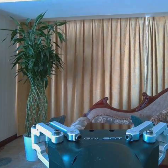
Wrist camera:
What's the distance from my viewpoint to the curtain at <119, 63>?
The camera is 252.8 cm from the curtain at <119, 63>.
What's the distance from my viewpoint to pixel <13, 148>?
The camera is 235.7 cm from pixel <13, 148>.
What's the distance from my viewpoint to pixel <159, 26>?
The camera is 246.1 cm from pixel <159, 26>.
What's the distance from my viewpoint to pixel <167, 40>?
The camera is 243.0 cm from pixel <167, 40>.
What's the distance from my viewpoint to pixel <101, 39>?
The camera is 261.4 cm from pixel <101, 39>.
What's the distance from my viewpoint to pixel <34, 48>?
The camera is 196.1 cm from pixel <34, 48>.
